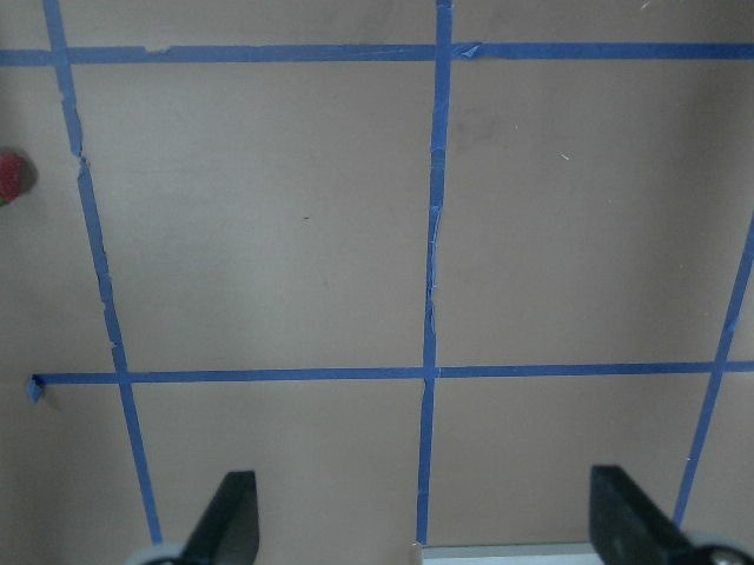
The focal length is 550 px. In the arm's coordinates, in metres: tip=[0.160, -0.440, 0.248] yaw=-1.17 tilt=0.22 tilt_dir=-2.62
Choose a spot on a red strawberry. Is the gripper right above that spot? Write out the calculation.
Red strawberry: pixel (12, 161)
Where the gripper would land: (388, 254)
Gap right in the image ≈ -0.247 m
Gap up in the image ≈ 0.075 m
Image right, in the arm's axes = (cos(yaw), sin(yaw)) = (cos(-1.17), sin(-1.17)) = (0.390, -0.921)
Image up, in the arm's axes = (-sin(yaw), cos(yaw)) = (0.921, 0.390)
Move = gap right × image right + gap up × image up = -0.247 × (0.390, -0.921) + 0.075 × (0.921, 0.390) = (-0.027, 0.257) m
Target = tip + move = (0.160, -0.440) + (-0.027, 0.257) = (0.133, -0.183) m
Distance to move = √((-0.027)² + 0.257²) = 0.258 m
Lined up (within 0.02 m)? 0.258 ≥ 0.02, so no
